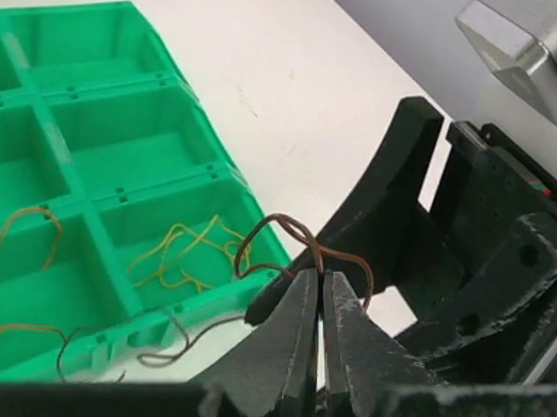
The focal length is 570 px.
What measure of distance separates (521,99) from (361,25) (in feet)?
2.655

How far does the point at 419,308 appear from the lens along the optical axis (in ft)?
0.885

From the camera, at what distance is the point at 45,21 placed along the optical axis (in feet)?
1.991

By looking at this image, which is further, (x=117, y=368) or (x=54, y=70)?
(x=54, y=70)

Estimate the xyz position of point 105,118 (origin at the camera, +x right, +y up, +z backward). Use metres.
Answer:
(-0.172, 0.090, -0.586)

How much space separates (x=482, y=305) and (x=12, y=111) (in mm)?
459

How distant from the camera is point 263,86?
758 mm

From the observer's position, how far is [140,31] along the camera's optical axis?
26.63 inches

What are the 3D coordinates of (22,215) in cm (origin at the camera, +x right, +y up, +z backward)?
(-19.9, -0.6, -46.3)

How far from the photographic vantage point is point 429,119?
22.9 centimetres

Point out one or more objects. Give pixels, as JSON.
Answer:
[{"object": "yellow cable", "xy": [194, 243]}]

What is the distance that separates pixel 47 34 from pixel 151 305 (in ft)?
1.024

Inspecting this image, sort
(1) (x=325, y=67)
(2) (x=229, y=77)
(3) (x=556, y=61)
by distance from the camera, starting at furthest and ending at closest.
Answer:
(1) (x=325, y=67)
(2) (x=229, y=77)
(3) (x=556, y=61)

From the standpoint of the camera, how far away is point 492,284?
19.2 cm

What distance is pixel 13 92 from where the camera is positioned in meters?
0.525

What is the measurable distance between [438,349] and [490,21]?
0.116 meters

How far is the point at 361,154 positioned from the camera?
0.744m

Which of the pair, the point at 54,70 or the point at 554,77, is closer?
the point at 554,77
